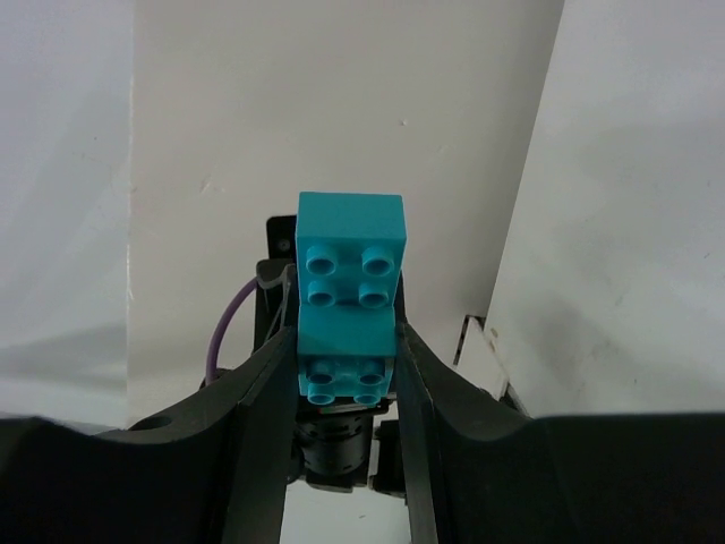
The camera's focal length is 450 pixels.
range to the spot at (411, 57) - 61.3 cm
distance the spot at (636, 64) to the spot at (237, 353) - 64.0 cm
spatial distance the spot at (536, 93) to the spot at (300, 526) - 91.7 cm
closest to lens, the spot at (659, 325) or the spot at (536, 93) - the spot at (659, 325)
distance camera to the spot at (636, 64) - 36.7 cm
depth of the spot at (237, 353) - 72.9 cm
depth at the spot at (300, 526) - 92.7 cm
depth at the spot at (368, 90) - 62.3 cm
